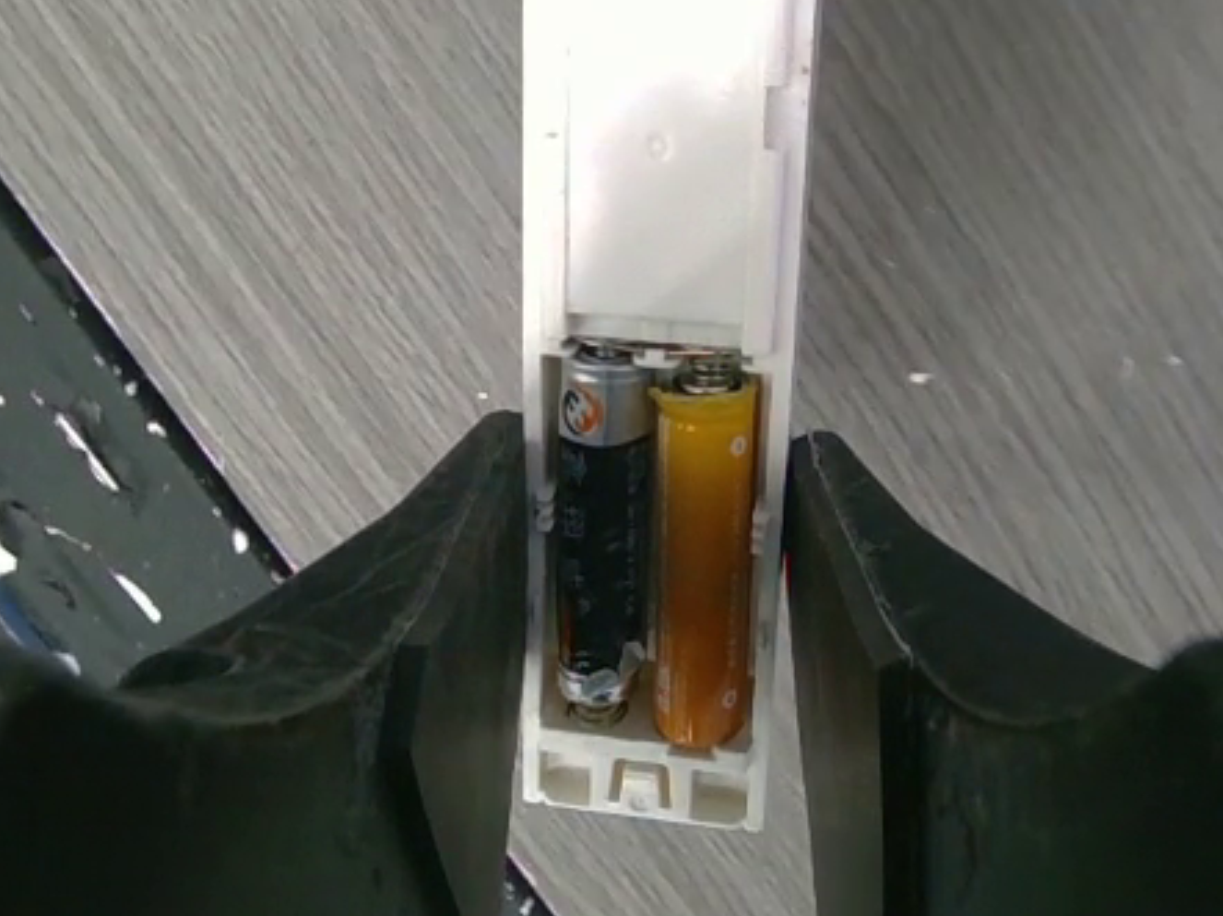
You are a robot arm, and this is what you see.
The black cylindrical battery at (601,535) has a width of 1.1 centimetres.
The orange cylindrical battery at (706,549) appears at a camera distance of 12.9 centimetres.
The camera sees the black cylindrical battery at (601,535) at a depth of 13.1 centimetres.
